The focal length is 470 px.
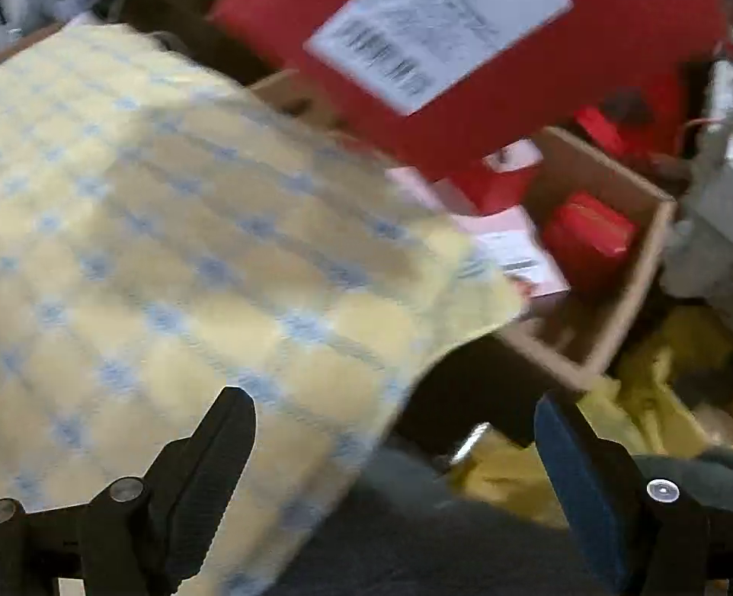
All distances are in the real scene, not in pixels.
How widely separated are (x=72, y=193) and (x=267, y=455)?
176mm

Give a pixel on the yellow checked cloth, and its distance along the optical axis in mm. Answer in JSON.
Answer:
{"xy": [108, 254], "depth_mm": 195}

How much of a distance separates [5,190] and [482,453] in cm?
61.6

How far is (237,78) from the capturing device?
1.675 feet

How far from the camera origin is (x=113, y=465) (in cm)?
14.4

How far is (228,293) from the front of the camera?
187 mm

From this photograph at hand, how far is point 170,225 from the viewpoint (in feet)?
0.67

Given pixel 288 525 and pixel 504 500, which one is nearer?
pixel 288 525

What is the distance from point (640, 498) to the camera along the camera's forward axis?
2.64 inches

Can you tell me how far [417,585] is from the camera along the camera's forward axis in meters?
0.13

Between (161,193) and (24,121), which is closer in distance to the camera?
(161,193)

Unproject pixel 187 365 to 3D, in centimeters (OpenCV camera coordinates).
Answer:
(-6.7, 2.6, 16.8)

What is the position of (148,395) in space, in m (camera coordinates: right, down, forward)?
(-0.081, 0.037, 0.160)

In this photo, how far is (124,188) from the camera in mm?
216

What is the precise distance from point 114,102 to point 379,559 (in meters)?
0.29

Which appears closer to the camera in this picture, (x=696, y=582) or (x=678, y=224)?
(x=696, y=582)

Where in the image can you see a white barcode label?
(440,2)

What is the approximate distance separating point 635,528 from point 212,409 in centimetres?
8.6

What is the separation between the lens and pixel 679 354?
64.3 centimetres
